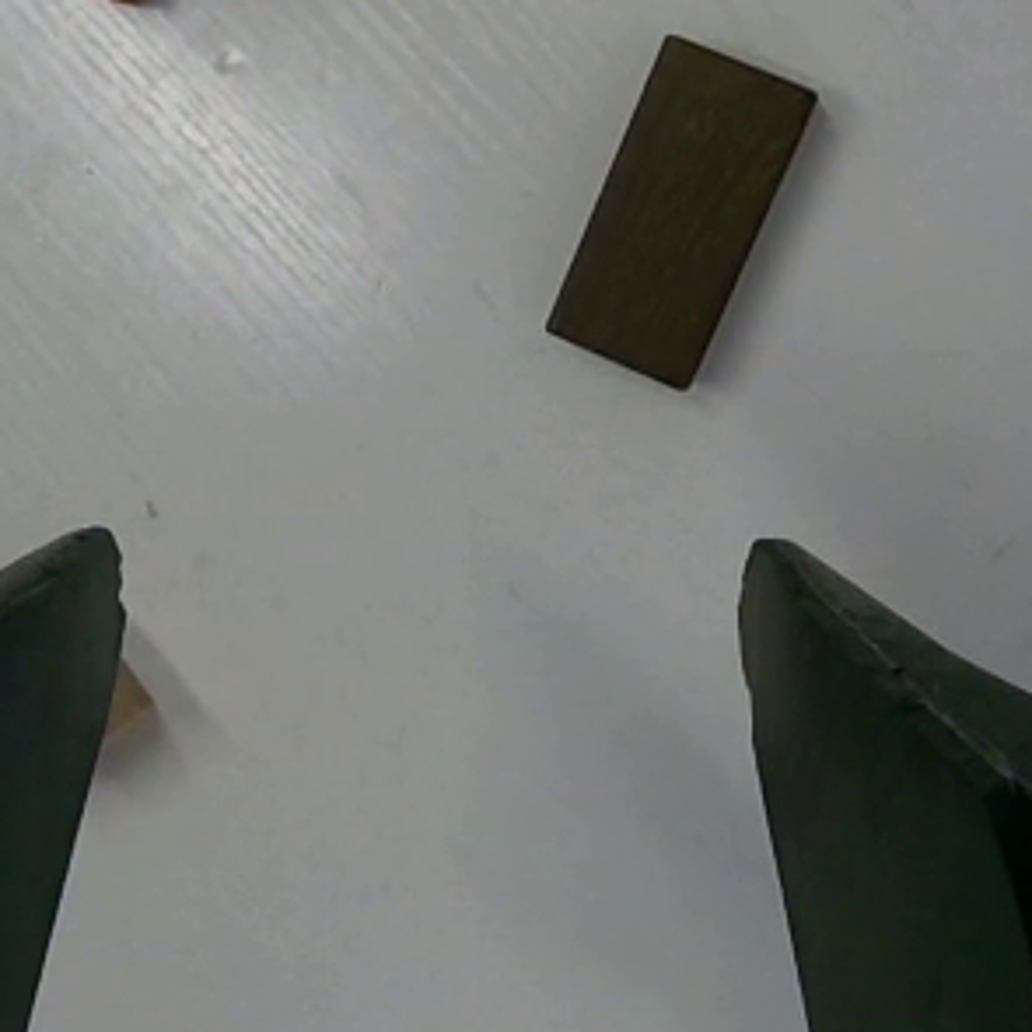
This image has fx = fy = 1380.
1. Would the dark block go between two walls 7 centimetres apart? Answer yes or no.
yes
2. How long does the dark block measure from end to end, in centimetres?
Roughly 5.9 centimetres at its longest.
